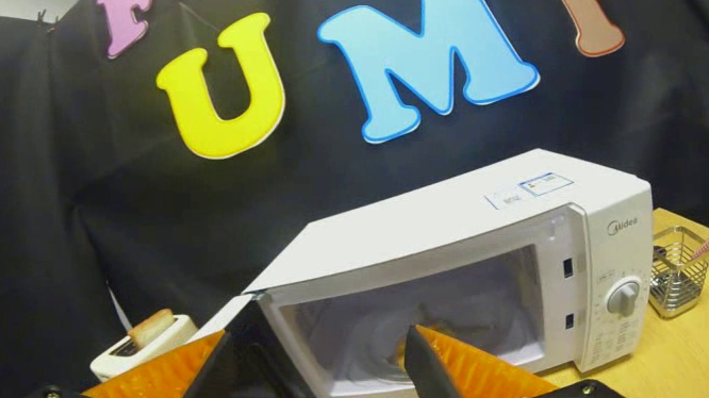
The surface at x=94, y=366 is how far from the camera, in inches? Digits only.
13.2
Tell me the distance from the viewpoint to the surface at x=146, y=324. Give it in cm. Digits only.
44.0
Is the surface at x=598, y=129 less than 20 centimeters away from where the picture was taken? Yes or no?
No.
